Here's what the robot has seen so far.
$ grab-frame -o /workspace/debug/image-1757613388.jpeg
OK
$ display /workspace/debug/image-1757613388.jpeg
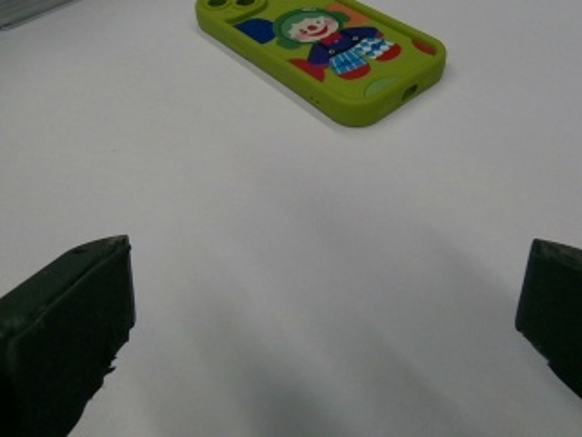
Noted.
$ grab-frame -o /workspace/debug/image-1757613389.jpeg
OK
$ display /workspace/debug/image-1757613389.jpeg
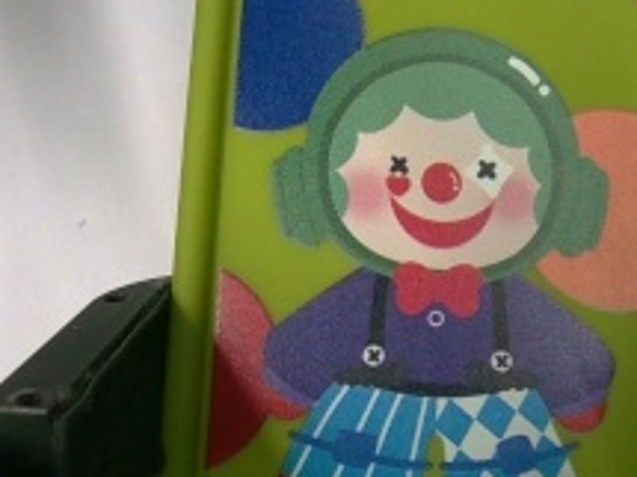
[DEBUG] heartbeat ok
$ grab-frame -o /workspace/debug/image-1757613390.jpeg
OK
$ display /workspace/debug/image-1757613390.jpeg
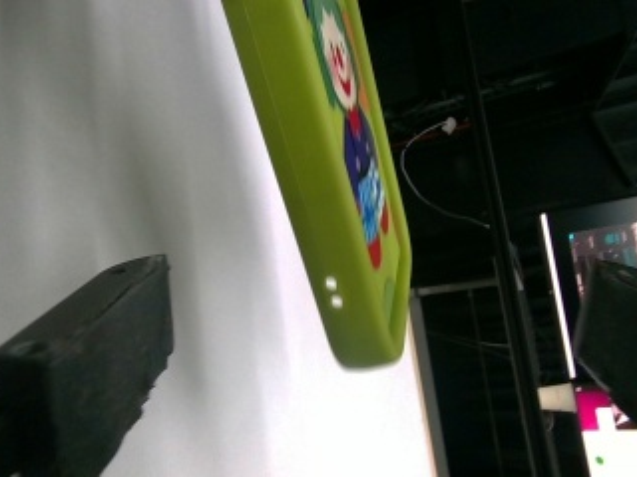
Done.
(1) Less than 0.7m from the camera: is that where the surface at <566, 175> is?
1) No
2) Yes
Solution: 1
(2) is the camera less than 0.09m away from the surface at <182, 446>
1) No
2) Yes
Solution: 1
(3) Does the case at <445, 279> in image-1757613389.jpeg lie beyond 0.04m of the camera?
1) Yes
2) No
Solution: 1
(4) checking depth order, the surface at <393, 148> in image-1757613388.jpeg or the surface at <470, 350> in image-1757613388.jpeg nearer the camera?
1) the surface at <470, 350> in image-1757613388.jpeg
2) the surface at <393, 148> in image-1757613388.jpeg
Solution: 1
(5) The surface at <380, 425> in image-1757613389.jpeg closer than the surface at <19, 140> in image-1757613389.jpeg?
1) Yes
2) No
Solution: 1
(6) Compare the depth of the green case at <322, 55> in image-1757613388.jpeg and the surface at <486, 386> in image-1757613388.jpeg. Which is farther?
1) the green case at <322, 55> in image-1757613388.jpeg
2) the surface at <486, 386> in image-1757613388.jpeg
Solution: 1
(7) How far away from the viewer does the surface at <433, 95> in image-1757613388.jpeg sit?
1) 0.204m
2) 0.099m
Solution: 1
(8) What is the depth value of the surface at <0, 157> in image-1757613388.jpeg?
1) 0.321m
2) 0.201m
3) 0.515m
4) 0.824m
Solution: 2
